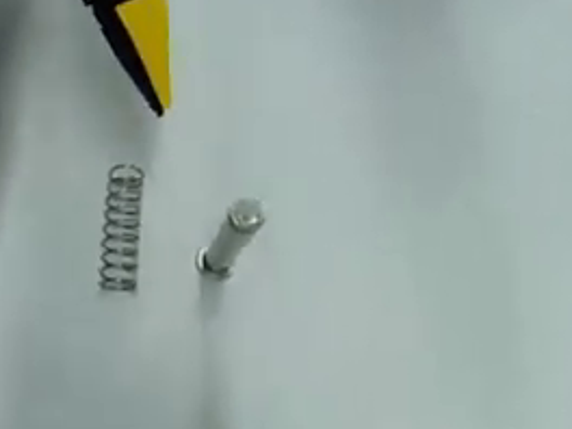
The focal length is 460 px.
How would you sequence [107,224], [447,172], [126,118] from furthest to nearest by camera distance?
[447,172]
[126,118]
[107,224]

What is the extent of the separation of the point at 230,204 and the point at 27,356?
110mm

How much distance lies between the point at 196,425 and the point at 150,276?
0.065m

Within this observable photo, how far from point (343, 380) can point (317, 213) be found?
7.8cm

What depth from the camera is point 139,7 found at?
0.153 m

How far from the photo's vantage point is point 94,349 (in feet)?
0.538

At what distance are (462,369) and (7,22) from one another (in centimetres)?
30.8

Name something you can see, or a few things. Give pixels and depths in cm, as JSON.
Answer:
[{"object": "loose spring", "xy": [118, 226], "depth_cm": 18.6}]

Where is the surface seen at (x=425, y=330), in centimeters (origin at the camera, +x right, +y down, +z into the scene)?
(7.1, 5.5, 21.7)

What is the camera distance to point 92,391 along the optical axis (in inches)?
6.21

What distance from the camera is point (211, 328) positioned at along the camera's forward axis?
18.3cm

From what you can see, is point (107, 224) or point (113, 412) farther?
point (107, 224)

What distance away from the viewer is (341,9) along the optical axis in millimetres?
287

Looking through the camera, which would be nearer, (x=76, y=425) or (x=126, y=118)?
(x=76, y=425)

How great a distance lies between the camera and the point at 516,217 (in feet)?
0.886

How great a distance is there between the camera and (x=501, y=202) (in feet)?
0.884

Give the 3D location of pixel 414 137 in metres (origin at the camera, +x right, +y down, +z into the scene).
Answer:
(0.077, -0.046, 0.262)

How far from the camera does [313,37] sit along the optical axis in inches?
10.50
